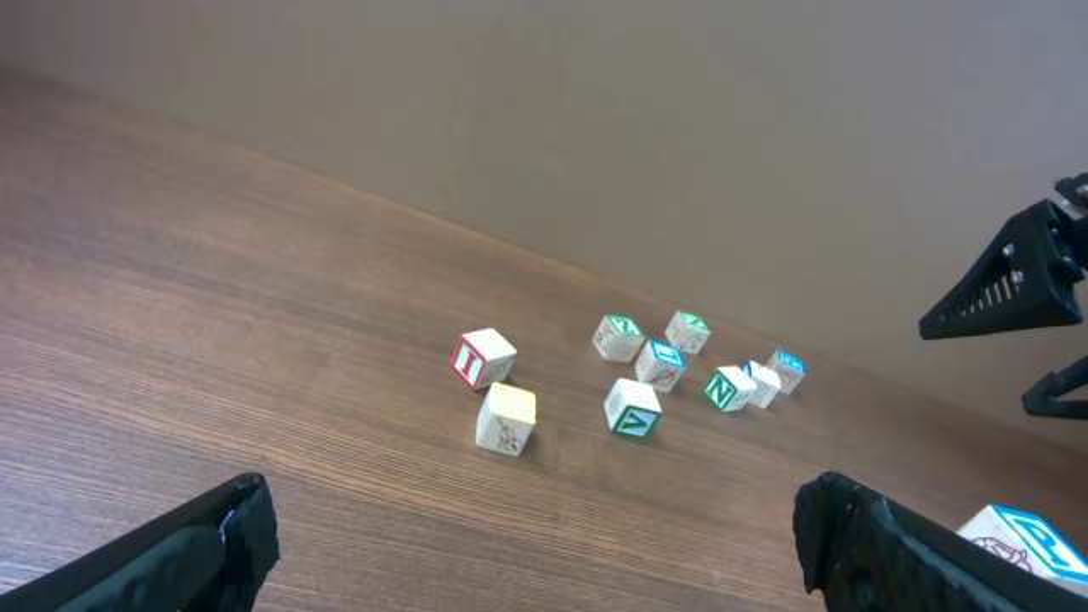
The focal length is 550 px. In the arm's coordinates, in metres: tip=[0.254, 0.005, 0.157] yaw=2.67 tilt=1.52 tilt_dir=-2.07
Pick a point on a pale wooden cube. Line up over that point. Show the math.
Pale wooden cube: at (481, 362)
Spot straight below the gripper: below the image
Error right in the image ≈ 0.016 m
Error up in the image ≈ 0.244 m
Image right, in the arm's axes = (cos(yaw), sin(yaw)) = (cos(2.67), sin(2.67)) = (-0.891, 0.454)
Image up, in the arm's axes = (-sin(yaw), cos(yaw)) = (-0.454, -0.891)
Move = error right × image right + error up × image up = 0.016 × (-0.891, 0.454) + 0.244 × (-0.454, -0.891) = (-0.125, -0.210) m
New position = tip + move = (0.254, 0.005) + (-0.125, -0.210) = (0.129, -0.205) m
Distance to move = √((-0.125)² + (-0.210)²) = 0.244 m
Lined up to begin with (within 0.02 m)? 0.244 ≥ 0.02, so no
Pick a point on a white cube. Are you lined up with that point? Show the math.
White cube: at (504, 422)
Spot straight below the gripper: below the image
Error right in the image ≈ 0.035 m
Error up in the image ≈ 0.192 m
Image right, in the arm's axes = (cos(yaw), sin(yaw)) = (cos(2.67), sin(2.67)) = (-0.891, 0.454)
Image up, in the arm's axes = (-sin(yaw), cos(yaw)) = (-0.454, -0.891)
Move = error right × image right + error up × image up = 0.035 × (-0.891, 0.454) + 0.192 × (-0.454, -0.891) = (-0.118, -0.155) m
New position = tip + move = (0.254, 0.005) + (-0.118, -0.155) = (0.136, -0.150) m
Distance to move = √((-0.118)² + (-0.155)²) = 0.195 m
Lined up (within 0.02 m)? 0.195 ≥ 0.02, so no
